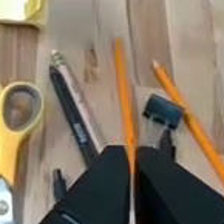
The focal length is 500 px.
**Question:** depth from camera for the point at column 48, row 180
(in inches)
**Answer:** 15.8 inches

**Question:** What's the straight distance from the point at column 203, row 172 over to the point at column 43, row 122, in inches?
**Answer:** 5.7 inches

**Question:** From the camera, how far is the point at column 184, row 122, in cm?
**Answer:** 46.5 centimeters

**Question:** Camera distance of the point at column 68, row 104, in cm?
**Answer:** 43.6 centimeters

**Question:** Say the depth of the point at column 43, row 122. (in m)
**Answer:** 0.428 meters

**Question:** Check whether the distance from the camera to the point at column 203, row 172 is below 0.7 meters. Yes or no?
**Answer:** Yes

